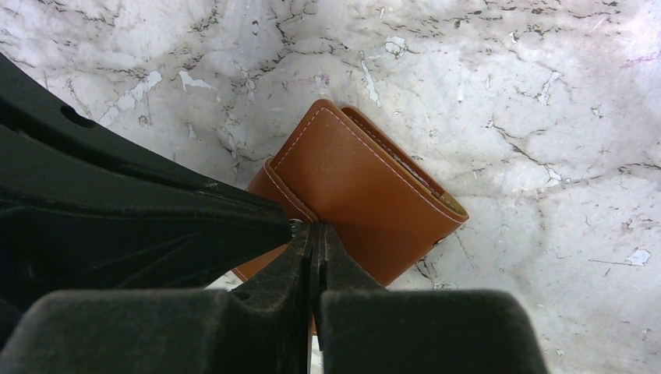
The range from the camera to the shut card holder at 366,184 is 13.8 cm.
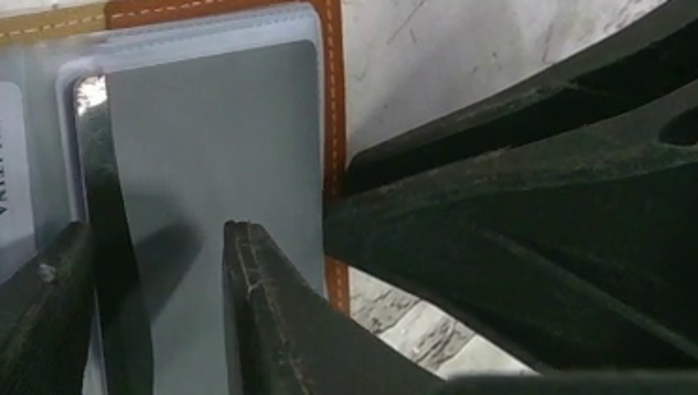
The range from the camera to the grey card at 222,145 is 16.4 cm.
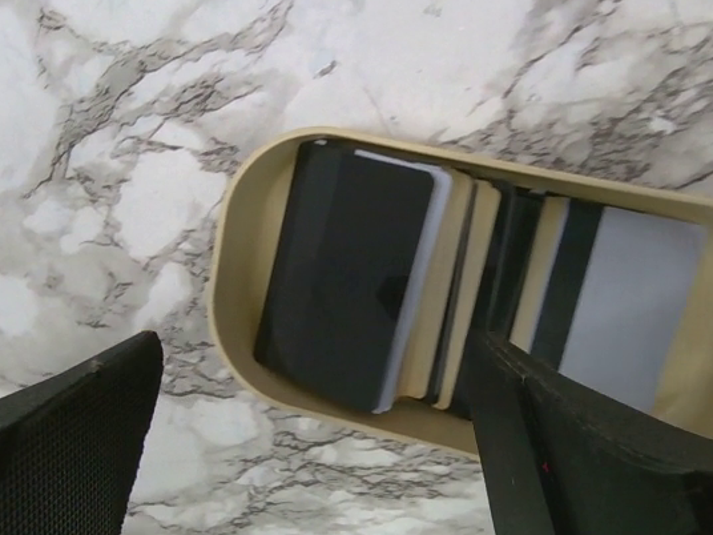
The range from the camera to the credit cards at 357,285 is 19.8 cm.
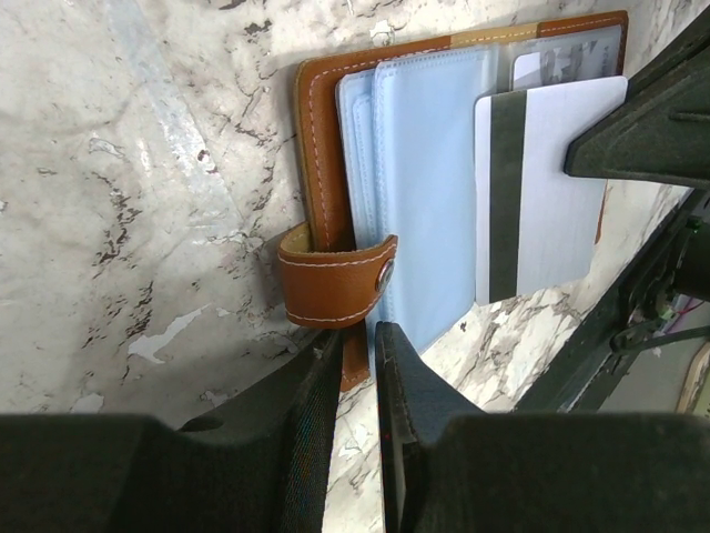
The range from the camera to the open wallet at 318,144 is 12.0 cm.
